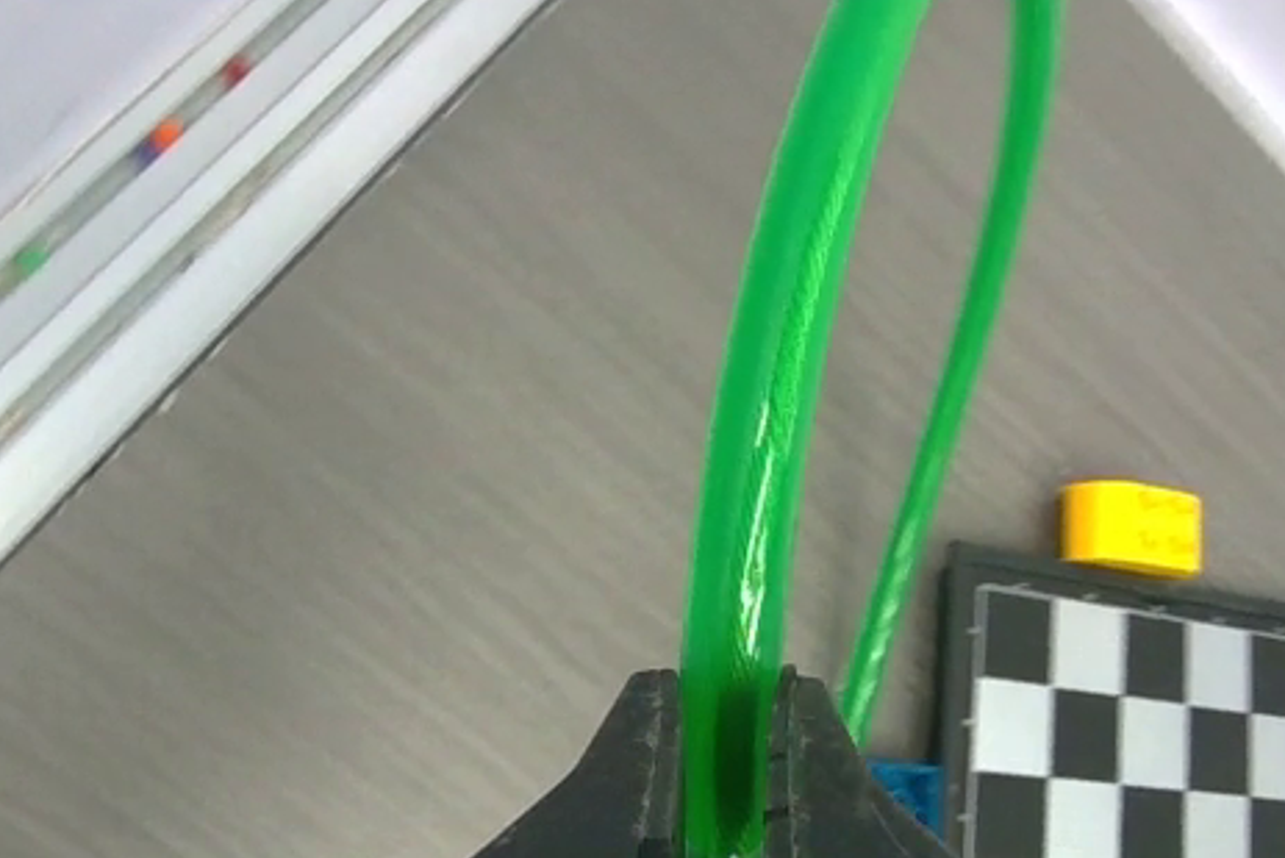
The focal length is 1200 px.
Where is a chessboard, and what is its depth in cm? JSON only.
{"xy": [1208, 745], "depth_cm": 50.5}
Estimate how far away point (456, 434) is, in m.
0.411
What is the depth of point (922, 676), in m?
0.469
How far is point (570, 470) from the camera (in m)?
0.426
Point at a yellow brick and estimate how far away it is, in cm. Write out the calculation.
Position in the image: (1133, 523)
Edges: (1061, 528), (1200, 528)
Size in the image = 1200 - 1061 = 139 px
True size ≈ 5.9 cm
Depth = focal length * true size / size in the image = 1200 * 5.9 / 139 = 50.9 cm
